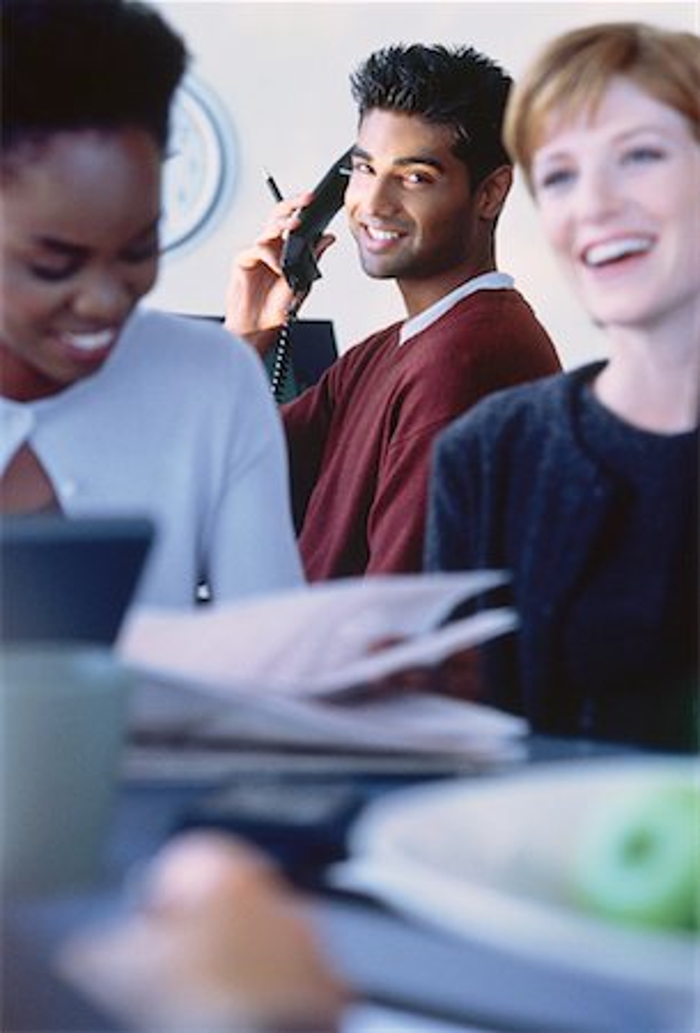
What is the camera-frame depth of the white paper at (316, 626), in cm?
113.8
